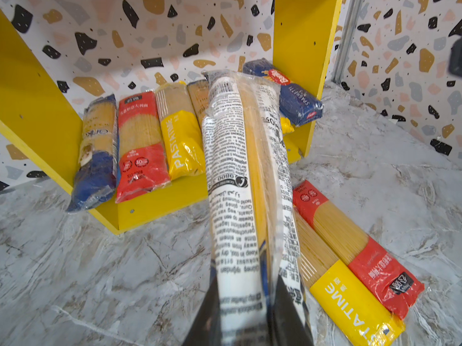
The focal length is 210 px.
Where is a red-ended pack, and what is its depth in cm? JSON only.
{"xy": [391, 282], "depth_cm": 36.4}
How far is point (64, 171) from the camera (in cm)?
34.3
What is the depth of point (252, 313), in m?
0.069
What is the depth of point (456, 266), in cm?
40.4
